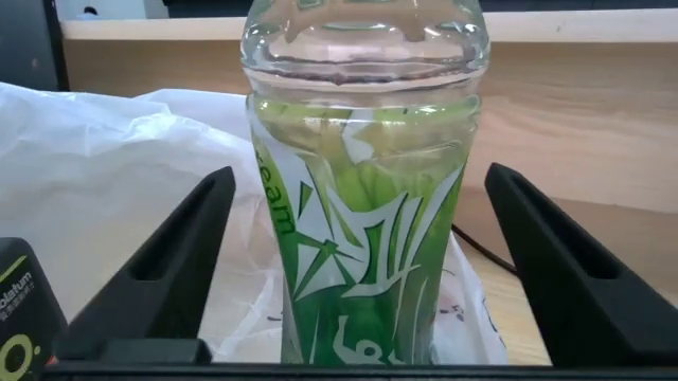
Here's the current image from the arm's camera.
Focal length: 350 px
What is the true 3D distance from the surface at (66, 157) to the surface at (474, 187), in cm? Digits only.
34.7

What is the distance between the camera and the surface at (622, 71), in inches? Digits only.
11.5

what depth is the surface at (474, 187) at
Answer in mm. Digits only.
371

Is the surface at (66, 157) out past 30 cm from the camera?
nope

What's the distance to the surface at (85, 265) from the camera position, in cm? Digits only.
19.3

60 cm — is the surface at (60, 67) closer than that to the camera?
yep

